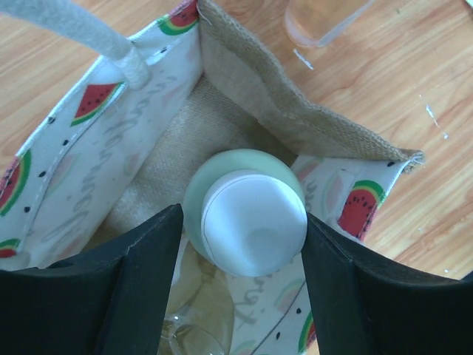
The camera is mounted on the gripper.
### left shift needed to align gripper with the white loop handle @ (61, 16)?
yes

### Along the gripper's axis, how far is the canvas bag @ (148, 136) ahead of the jaws? Answer in inches. Number only.
3.7

### Which way should the end effector shift to line up with the canvas bag @ (148, 136), left or right?
left

